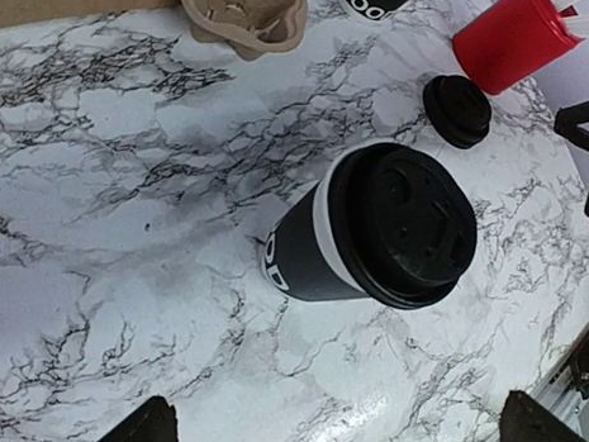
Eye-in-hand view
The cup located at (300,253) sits 234 millimeters from the camera.
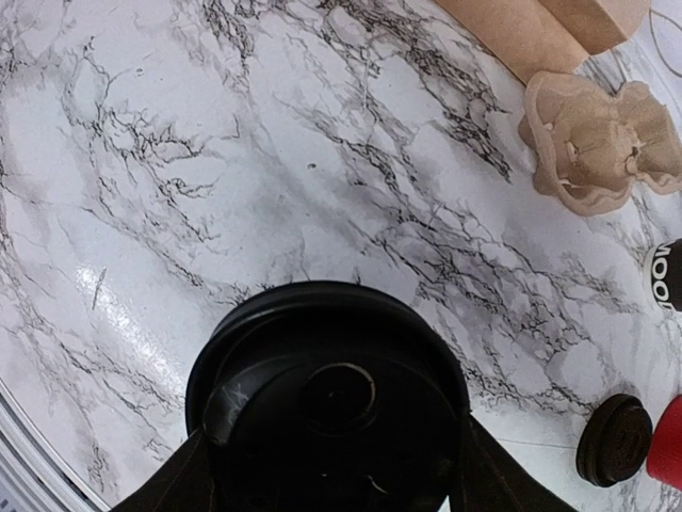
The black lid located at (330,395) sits 82 millimeters from the camera.
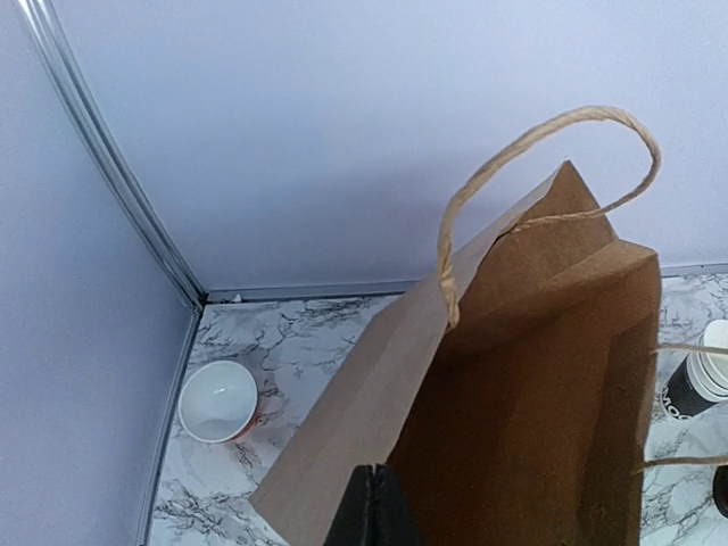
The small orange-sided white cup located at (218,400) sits 492 millimeters from the camera.
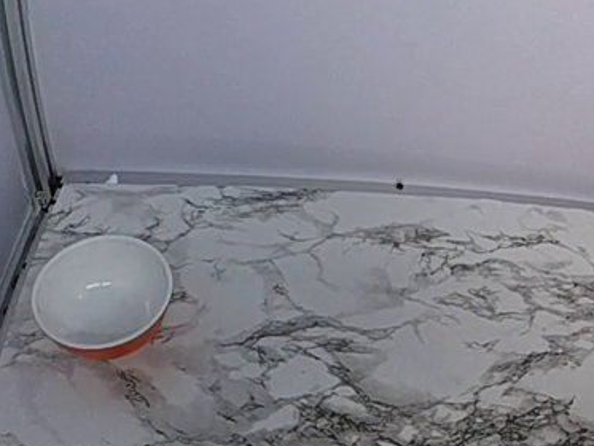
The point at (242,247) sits 532 millimeters from the camera.
